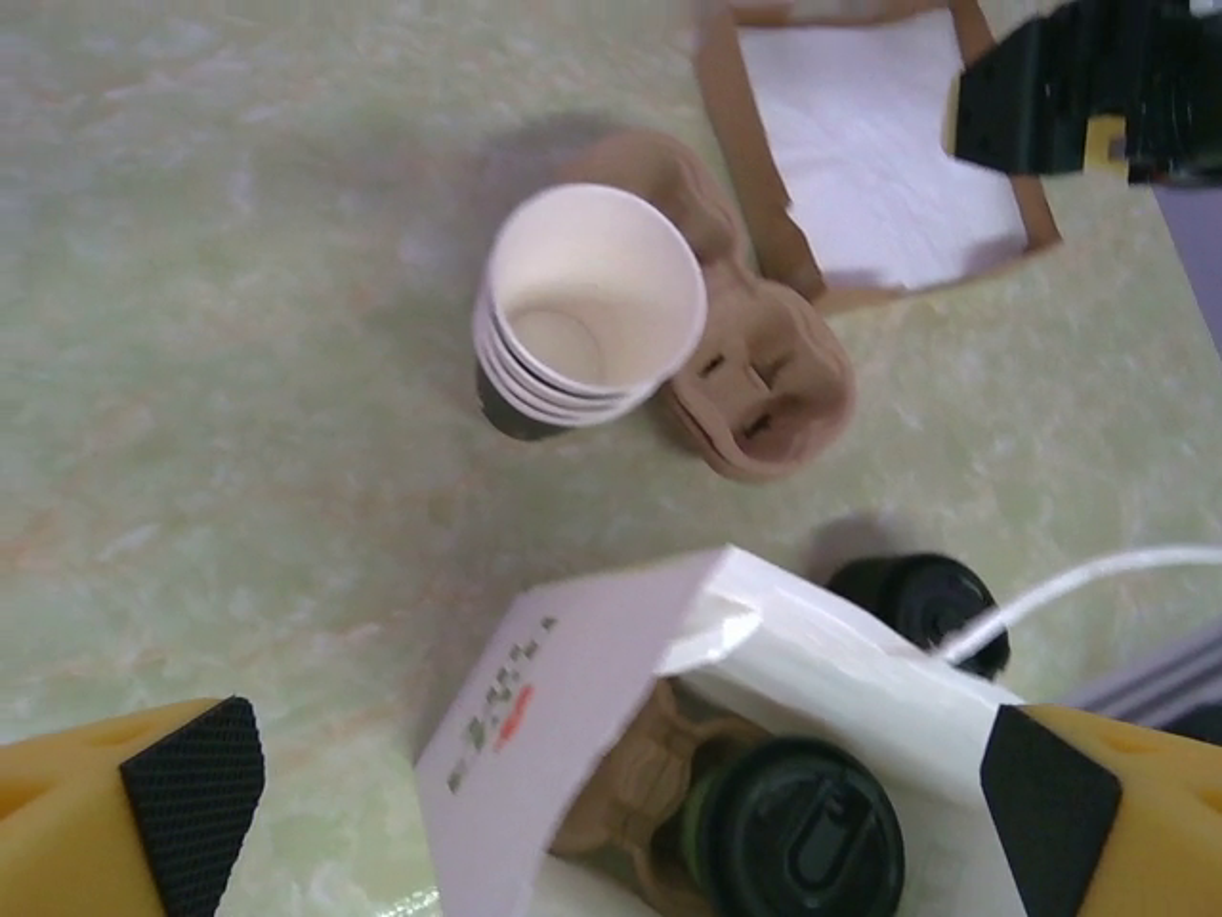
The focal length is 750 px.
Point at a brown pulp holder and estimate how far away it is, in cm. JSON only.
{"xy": [625, 810], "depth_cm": 37.9}
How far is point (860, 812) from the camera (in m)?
0.306
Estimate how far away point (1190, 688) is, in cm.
55.3
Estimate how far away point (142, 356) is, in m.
0.393
